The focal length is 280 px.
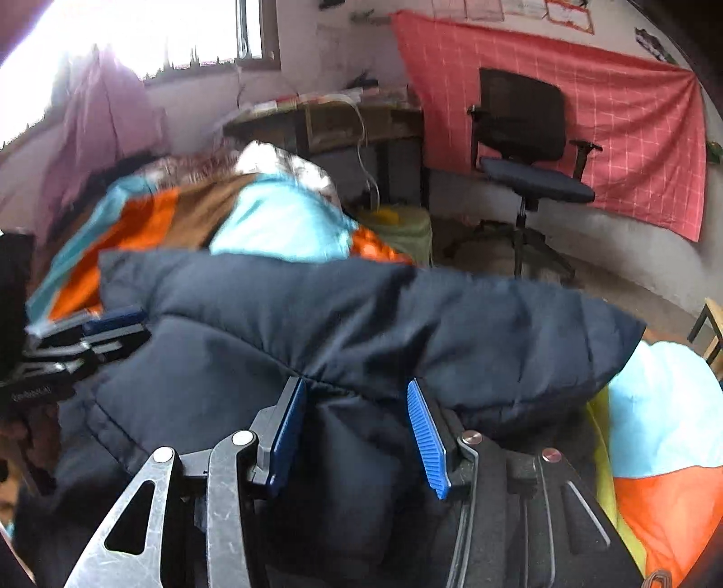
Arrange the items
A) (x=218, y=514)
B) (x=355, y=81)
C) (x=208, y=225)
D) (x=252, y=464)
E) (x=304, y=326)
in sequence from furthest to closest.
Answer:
(x=355, y=81)
(x=208, y=225)
(x=304, y=326)
(x=252, y=464)
(x=218, y=514)

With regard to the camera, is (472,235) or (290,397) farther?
(472,235)

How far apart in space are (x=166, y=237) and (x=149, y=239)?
43 mm

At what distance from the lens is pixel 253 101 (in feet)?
2.50

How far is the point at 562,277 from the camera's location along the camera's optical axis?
42.69 inches

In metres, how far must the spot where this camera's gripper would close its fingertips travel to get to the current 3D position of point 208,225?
0.37

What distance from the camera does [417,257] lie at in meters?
0.82

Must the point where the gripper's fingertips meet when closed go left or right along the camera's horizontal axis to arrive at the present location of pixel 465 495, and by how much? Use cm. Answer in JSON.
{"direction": "right", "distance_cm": 2.9}

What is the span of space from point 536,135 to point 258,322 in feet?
4.57

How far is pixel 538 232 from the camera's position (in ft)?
3.90

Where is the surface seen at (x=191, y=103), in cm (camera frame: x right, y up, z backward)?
(-54.6, 68.7, -58.7)

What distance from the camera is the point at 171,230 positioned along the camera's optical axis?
15.34 inches

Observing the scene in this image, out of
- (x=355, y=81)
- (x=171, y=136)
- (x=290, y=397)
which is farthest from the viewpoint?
(x=355, y=81)

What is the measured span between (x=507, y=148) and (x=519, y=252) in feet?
1.66

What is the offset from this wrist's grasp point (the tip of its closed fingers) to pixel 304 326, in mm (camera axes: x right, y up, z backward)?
(-29, 30, -14)

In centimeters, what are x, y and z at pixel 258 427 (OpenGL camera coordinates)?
(-3.2, -3.6, -7.9)

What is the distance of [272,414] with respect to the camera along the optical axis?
0.09 meters

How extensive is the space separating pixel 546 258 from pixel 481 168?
26.15 inches

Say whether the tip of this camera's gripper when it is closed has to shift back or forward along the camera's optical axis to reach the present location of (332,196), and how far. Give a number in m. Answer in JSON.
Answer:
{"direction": "forward", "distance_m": 0.403}

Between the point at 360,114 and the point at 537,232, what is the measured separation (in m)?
1.03

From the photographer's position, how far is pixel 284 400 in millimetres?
94

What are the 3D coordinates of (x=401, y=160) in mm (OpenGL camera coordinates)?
(266, 944, -1513)

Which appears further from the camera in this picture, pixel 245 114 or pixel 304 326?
pixel 245 114

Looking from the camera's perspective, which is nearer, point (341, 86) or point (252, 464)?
point (252, 464)

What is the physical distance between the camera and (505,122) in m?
0.91

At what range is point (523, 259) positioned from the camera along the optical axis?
121.8 cm

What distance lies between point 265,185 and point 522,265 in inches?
48.70
